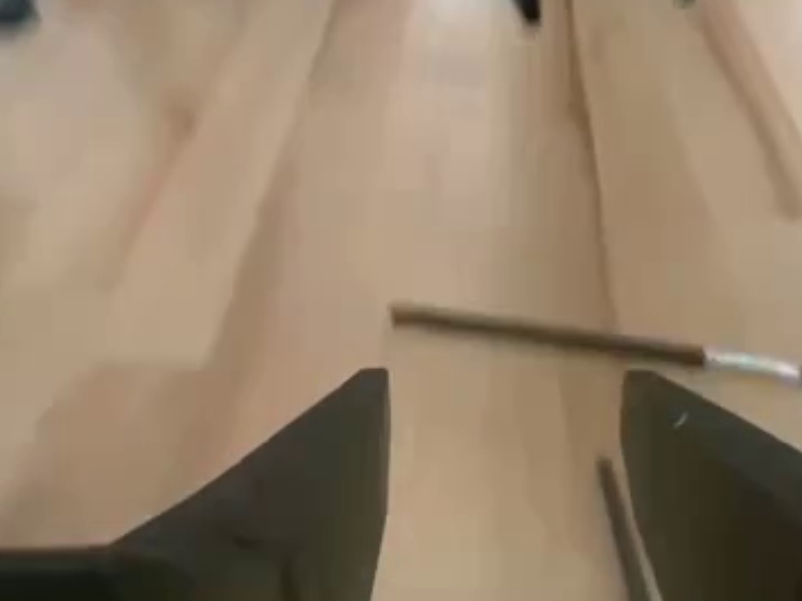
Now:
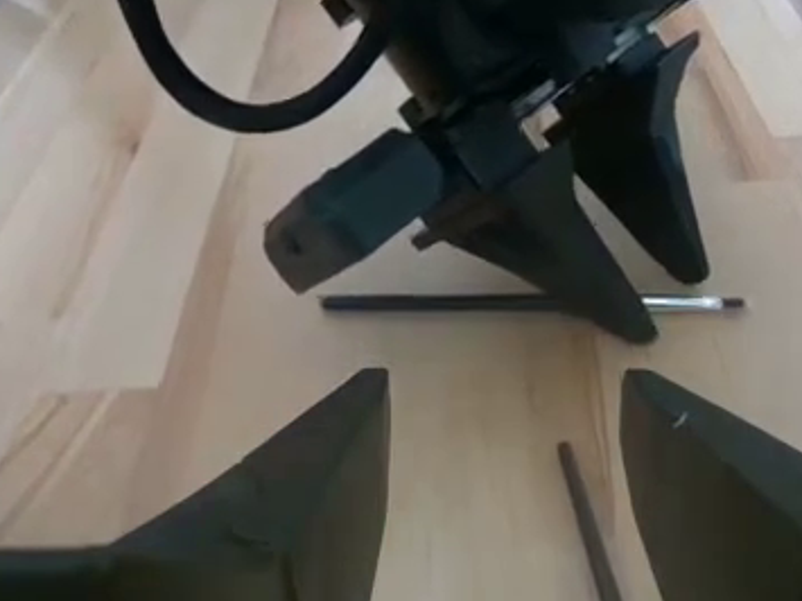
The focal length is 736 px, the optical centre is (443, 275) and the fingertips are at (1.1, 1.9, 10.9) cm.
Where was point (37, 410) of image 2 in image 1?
[83, 377]
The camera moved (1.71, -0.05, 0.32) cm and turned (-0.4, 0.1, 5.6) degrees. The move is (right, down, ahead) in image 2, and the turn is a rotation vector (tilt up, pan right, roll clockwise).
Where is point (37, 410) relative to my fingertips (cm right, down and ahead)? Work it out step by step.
Match in image 1: (83, 377)
Lens distortion: small
With the camera's turn undone = (83, 377) rotated by (0.4, -0.1, -5.6) degrees = (93, 407)
Disparity in x = 93 - 37 = 56 px
Pixels from centre = 93 - 443 = -350 px
Depth = (focal length * move right - pixels from centre * move ahead) / disparity = (736 * 1.71 - (-350) * 0.32) / 56 = (1258.56 - (-112)) / 56 = 1370.56 / 56 = 24.5 cm
Right of the camera ~ -13.7 cm
Down from the camera ~ 4.5 cm
From the fingertips = (right, down, depth) - fingertips = (-13.7, 4.5, 24.5) - (1.1, 1.9, 10.9) = (-14.8, 2.6, 13.6) cm
If I closed now, would that point be between the fingertips? no
